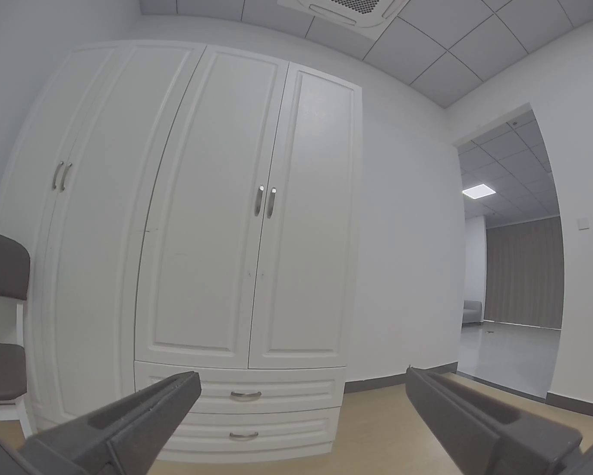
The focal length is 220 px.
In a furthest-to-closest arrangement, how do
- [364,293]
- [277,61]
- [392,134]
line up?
1. [392,134]
2. [364,293]
3. [277,61]

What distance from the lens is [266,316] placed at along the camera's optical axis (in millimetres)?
743

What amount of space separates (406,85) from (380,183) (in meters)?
1.427

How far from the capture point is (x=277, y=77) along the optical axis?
0.904 metres

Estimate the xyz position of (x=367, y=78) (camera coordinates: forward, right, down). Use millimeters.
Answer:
(1874, 670, -1543)

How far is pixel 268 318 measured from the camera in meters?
0.744

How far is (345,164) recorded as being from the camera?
3.065 ft

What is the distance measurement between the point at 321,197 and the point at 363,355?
3.939 feet

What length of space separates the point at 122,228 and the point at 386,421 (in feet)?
5.233

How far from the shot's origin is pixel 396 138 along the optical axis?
72.03 inches

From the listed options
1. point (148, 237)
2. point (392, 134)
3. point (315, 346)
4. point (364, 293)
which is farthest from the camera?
point (392, 134)

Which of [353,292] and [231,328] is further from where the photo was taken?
[353,292]

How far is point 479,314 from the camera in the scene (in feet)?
14.702

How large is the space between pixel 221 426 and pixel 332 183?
3.392 feet

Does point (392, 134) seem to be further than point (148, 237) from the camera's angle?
Yes

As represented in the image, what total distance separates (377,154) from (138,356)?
194.7 centimetres

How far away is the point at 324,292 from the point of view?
821 mm

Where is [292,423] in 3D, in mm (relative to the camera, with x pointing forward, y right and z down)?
(696, -16, 718)

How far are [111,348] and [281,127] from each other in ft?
3.386

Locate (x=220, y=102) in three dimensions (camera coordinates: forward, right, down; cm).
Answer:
(80.9, -30.0, -54.5)

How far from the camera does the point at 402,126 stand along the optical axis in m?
1.890

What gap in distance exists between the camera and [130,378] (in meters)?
0.560

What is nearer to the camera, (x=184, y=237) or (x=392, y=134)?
(x=184, y=237)
